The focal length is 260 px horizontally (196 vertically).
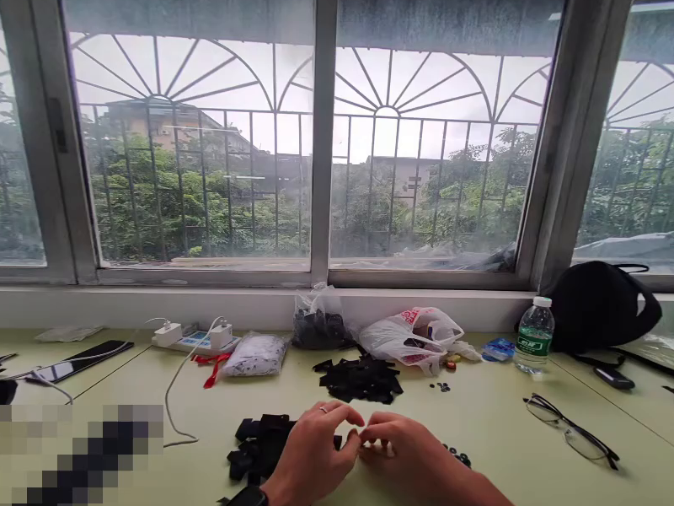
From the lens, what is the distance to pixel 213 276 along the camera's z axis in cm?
84.1

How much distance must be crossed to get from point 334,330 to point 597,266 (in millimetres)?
741

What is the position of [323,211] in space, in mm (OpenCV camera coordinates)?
(-36, -159, 752)

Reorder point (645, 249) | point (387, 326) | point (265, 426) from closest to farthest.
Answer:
point (265, 426) < point (387, 326) < point (645, 249)

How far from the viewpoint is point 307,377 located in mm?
580

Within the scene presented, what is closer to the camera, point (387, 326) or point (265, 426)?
point (265, 426)

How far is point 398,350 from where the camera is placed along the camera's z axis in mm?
583

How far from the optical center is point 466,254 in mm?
940

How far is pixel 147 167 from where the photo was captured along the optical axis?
5.595 metres

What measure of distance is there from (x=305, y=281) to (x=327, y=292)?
155mm

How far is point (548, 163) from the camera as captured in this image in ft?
2.370

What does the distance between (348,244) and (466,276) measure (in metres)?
4.961

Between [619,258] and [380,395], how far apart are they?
120.3cm

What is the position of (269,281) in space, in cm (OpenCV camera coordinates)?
(-20.5, 11.5, 83.0)

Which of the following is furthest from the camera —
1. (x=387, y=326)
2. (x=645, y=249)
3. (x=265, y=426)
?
(x=645, y=249)

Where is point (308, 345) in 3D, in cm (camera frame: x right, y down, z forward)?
(-6.8, 29.8, 66.3)

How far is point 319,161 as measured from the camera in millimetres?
710

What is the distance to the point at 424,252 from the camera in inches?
43.77

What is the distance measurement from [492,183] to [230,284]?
280.6 cm

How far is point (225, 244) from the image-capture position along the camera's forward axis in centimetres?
536.4

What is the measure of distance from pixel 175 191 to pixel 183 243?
1.455 m
